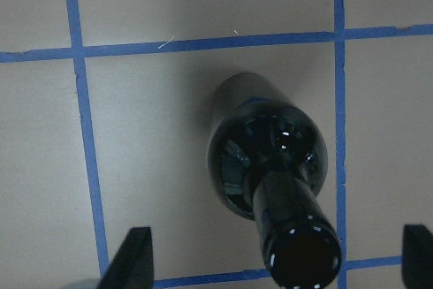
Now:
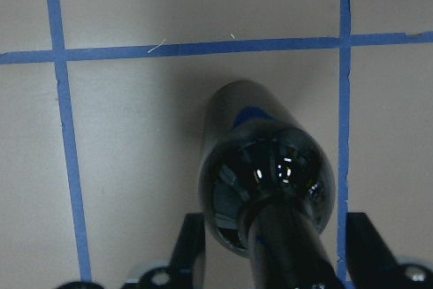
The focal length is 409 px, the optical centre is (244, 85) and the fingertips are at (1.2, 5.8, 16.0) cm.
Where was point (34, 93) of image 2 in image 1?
[55, 87]
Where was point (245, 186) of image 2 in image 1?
[247, 154]
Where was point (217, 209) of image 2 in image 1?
[225, 178]
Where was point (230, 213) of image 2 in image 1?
[235, 180]
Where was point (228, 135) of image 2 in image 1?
[233, 113]
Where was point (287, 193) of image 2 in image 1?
[285, 157]
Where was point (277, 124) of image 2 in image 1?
[277, 103]
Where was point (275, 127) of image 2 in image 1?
[275, 106]
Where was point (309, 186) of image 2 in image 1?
[305, 157]
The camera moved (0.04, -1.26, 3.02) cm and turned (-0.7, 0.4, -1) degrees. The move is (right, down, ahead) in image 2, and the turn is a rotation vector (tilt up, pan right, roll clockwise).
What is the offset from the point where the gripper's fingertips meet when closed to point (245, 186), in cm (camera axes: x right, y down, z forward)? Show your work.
Match in image 1: (247, 154)
Lens distortion: small
Corrected for the turn = (247, 154) rotated by (0.7, -0.4, 1) degrees = (243, 149)
Parallax in y = 149 − 186 = -37 px
Pixels from centre = 149 − 85 = 64 px
Depth = (focal length × move down − pixels from centre × move ahead) ÷ parallax = (409 × (-1.26) − 64 × 3.02) ÷ (-37) = (-515.34 − 193.28) ÷ (-37) = -708.62 ÷ (-37) = 19.2 cm
Right of the camera = (x − centre x) × depth ÷ focal length = (245 − 244) × 19.2 ÷ 409 = 0.0 cm
Down from the camera = (y − centre y) × depth ÷ focal length = (186 − 85) × 19.2 ÷ 409 = 4.7 cm
From the fingertips = (right, down, depth) − fingertips = (0.0, 4.7, 19.2) − (1.2, 5.8, 16.0) = (-1.2, -1.1, 3.2) cm
Would the fingertips close on that exact spot? no
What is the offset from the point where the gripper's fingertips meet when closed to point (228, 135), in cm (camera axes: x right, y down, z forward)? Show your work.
Match in image 1: (233, 113)
Lens distortion: small
Corrected for the turn = (233, 113) rotated by (0.7, -0.4, 1) degrees = (230, 108)
Parallax in y = 108 − 135 = -27 px
Pixels from centre = 108 − 85 = 23 px
Depth = (focal length × move down − pixels from centre × move ahead) ÷ parallax = (409 × (-1.26) − 23 × 3.02) ÷ (-27) = (-515.34 − 69.46) ÷ (-27) = -584.8 ÷ (-27) = 21.7 cm
Right of the camera = (x − centre x) × depth ÷ focal length = (228 − 244) × 21.7 ÷ 409 = -0.8 cm
Down from the camera = (y − centre y) × depth ÷ focal length = (135 − 85) × 21.7 ÷ 409 = 2.7 cm
From the fingertips = (right, down, depth) − fingertips = (-0.8, 2.7, 21.7) − (1.2, 5.8, 16.0) = (-2.0, -3.1, 5.7) cm
Would the fingertips close on that exact spot? no
